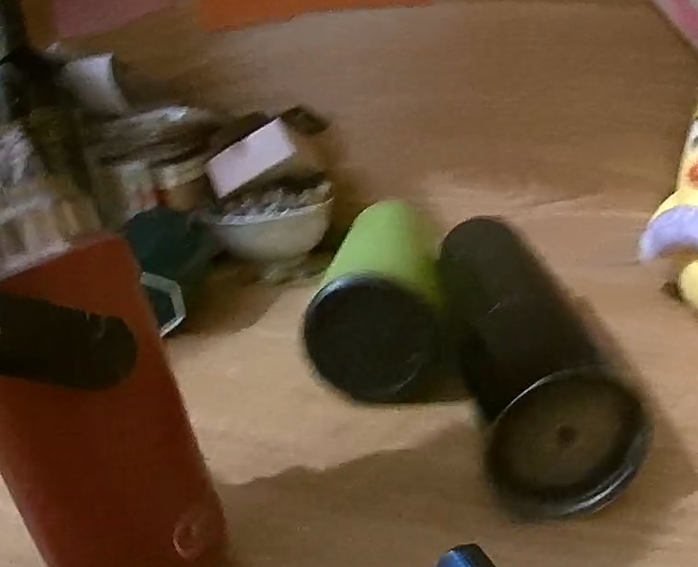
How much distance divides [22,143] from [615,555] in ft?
1.392

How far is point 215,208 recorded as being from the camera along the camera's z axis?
44.1cm

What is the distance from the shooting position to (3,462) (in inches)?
4.78

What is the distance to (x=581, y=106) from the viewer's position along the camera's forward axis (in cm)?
41.2

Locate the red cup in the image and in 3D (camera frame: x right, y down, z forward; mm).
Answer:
(111, 428), at (-58, 35, 124)

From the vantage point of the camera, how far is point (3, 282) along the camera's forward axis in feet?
0.368

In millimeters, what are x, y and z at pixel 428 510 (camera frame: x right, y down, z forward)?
(33, 82, 194)

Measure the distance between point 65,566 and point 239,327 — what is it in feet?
0.787

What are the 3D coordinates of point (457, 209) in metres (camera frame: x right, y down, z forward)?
(0.095, -0.066, 0.476)

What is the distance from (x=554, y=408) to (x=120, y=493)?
138 mm

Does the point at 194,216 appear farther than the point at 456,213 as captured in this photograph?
No

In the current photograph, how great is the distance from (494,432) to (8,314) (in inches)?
5.75

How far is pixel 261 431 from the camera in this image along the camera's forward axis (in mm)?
248

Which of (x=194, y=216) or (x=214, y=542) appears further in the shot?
(x=194, y=216)

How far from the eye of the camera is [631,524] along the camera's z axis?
178 millimetres

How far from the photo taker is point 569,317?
20.4cm

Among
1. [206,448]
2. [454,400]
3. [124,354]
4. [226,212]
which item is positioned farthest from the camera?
[226,212]

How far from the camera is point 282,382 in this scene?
28.8 cm
